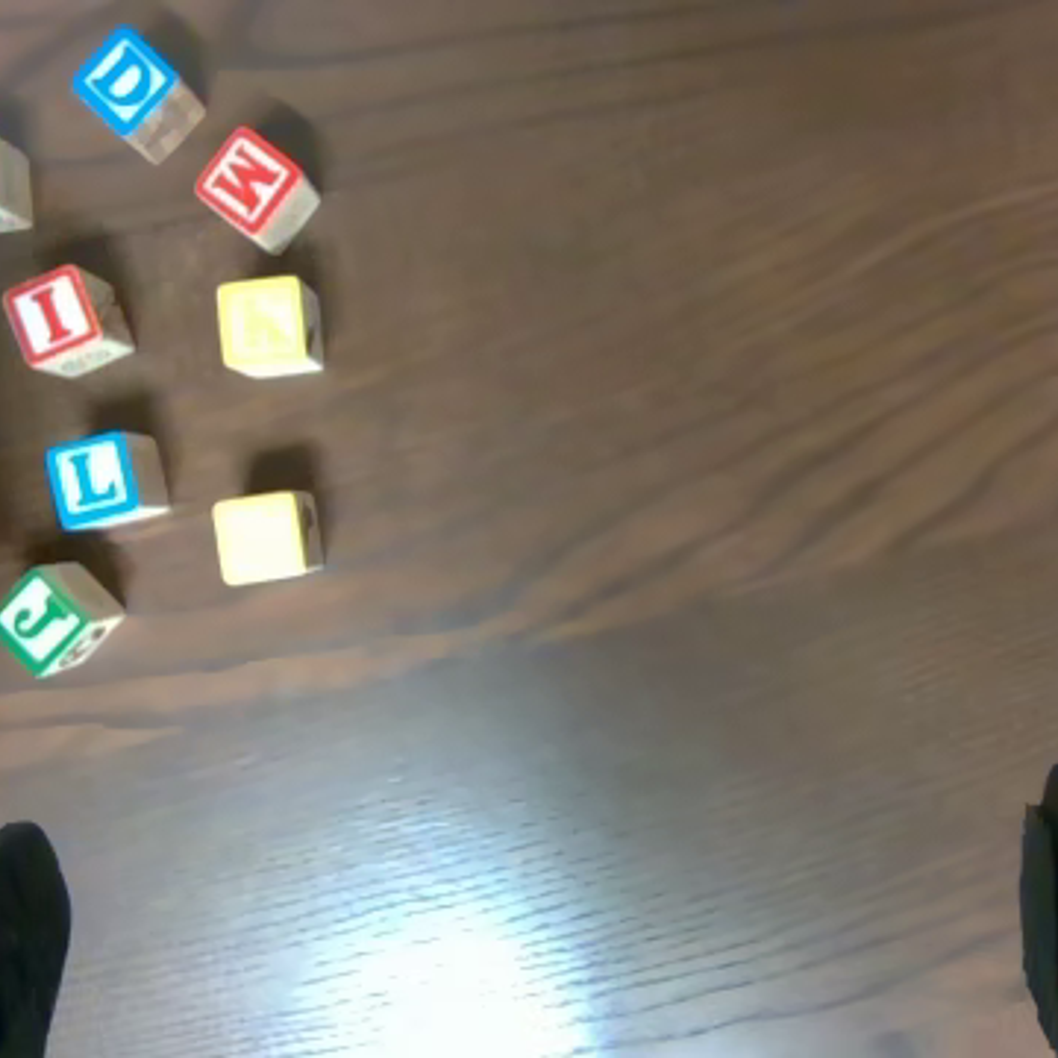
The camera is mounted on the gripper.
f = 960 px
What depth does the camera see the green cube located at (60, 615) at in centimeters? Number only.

35.0

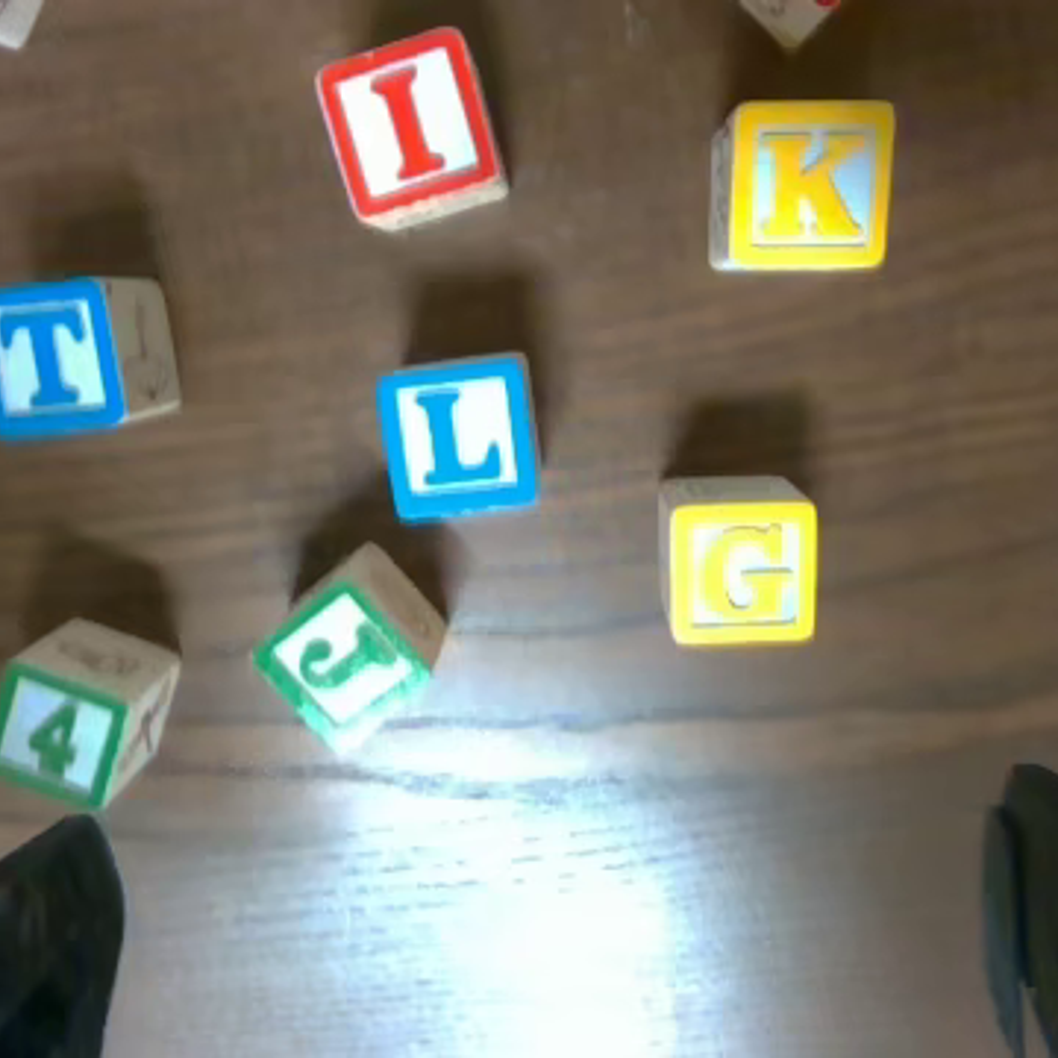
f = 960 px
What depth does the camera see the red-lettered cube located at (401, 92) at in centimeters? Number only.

18.2

